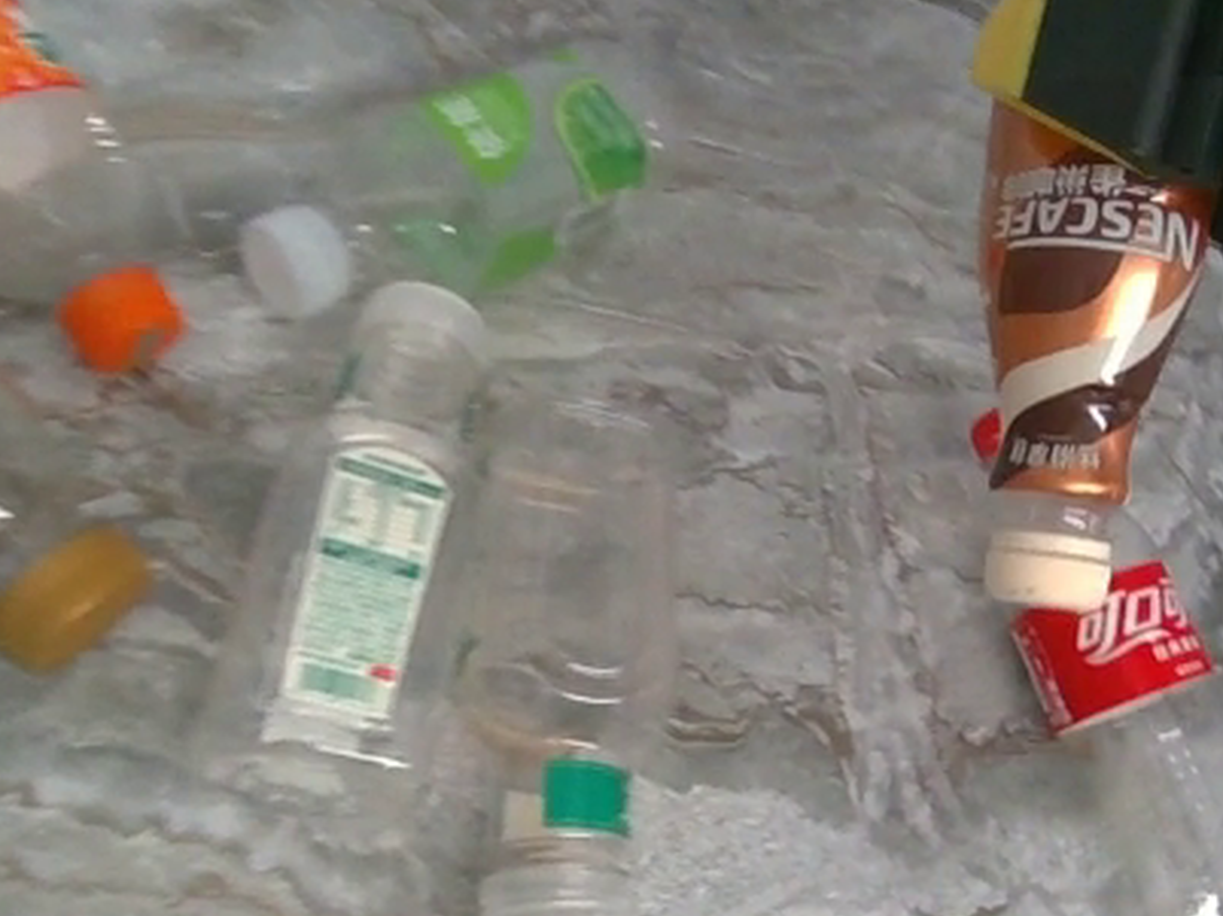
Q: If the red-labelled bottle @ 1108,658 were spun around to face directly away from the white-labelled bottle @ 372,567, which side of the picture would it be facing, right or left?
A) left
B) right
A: B
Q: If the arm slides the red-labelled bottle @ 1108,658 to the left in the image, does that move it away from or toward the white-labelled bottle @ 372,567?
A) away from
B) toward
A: B
